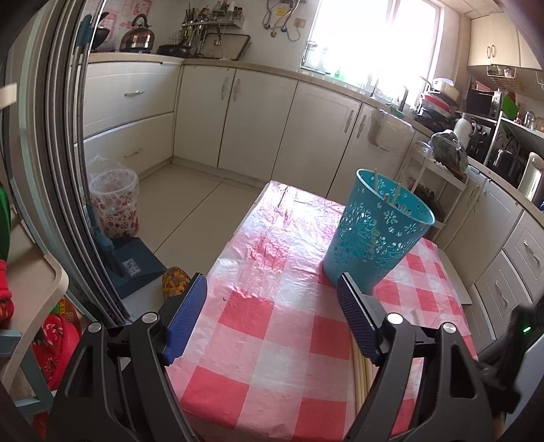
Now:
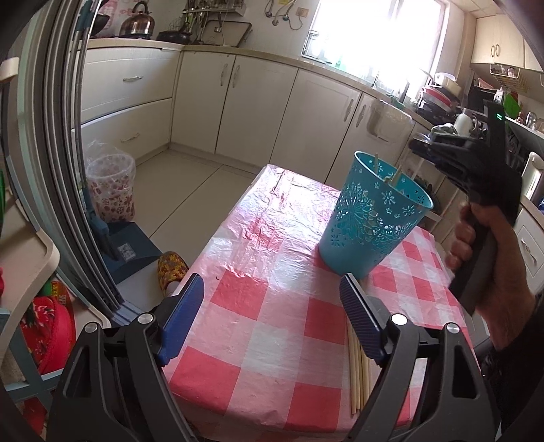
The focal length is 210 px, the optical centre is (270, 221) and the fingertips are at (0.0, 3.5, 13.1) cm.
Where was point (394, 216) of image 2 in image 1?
[396, 234]
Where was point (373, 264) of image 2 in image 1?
[376, 280]
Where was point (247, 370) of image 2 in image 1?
[255, 387]
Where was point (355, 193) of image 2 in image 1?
[358, 213]
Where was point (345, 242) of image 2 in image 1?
[349, 260]
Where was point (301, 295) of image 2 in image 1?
[306, 313]
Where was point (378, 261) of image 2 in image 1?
[382, 276]
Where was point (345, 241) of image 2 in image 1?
[348, 259]
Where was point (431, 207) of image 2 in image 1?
[433, 221]
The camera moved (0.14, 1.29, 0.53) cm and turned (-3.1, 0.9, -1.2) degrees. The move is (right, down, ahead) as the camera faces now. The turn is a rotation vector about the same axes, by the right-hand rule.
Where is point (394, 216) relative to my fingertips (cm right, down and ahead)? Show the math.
Same point in image 1: (396, 234)
Lens distortion: too large to triangulate
Depth ≈ 21.2 cm
Right of the camera ≈ 14.2 cm
Down from the camera ≈ -0.6 cm
Offset = (right, down, depth) - fingertips = (14.2, -0.6, 21.2) - (0.0, 3.5, 13.1) = (14.2, -4.1, 8.1) cm
Is that point where the fingertips would close? no
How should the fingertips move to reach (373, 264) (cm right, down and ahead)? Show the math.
Same point in image 1: (376, 280)
Lens distortion: too large to triangulate
Depth ≈ 27.5 cm
Right of the camera ≈ 14.9 cm
Down from the camera ≈ 6.3 cm
Offset = (right, down, depth) - fingertips = (14.9, 6.3, 27.5) - (0.0, 3.5, 13.1) = (14.9, 2.8, 14.4) cm
Is that point where the fingertips would close? no
